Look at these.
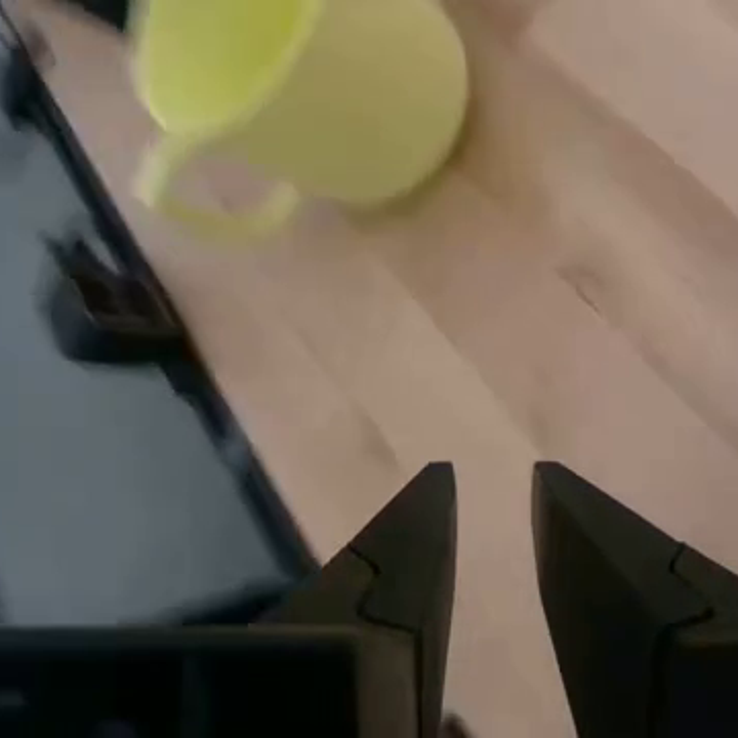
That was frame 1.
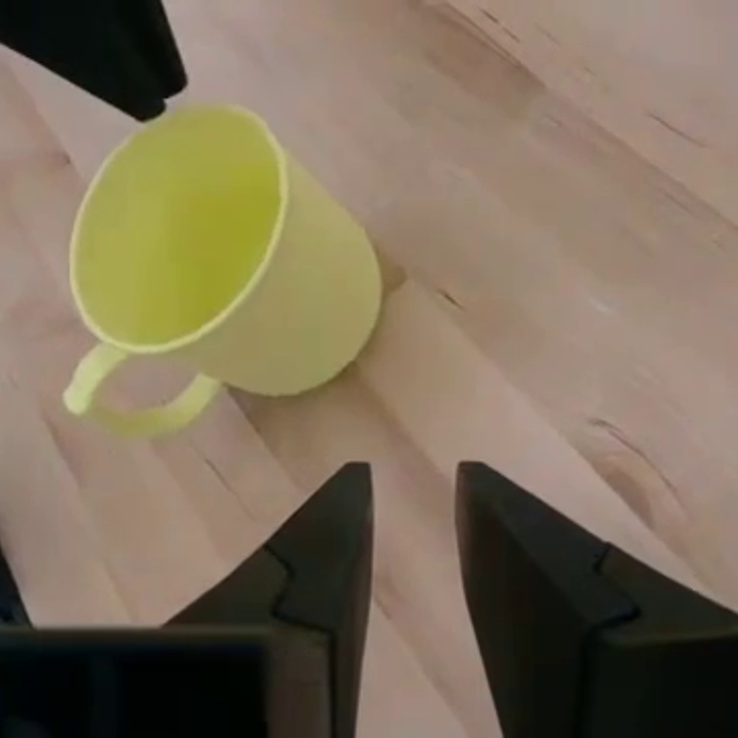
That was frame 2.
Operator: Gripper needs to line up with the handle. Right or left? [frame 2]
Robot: left
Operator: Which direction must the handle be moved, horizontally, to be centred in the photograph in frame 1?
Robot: right
